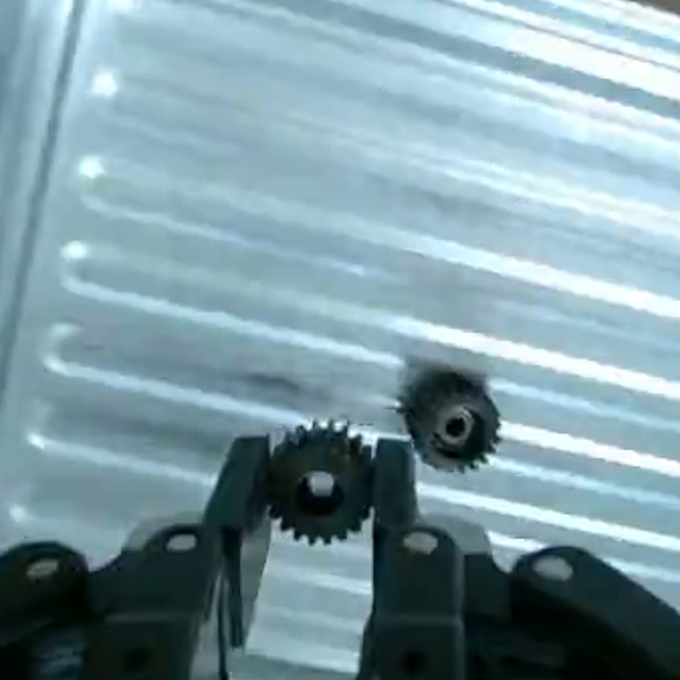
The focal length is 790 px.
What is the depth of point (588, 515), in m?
0.20
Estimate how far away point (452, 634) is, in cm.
8.2
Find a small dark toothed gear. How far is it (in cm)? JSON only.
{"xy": [319, 467], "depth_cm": 14.3}
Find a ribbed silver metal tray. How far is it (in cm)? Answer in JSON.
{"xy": [275, 154], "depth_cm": 17.7}
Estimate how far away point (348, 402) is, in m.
0.19
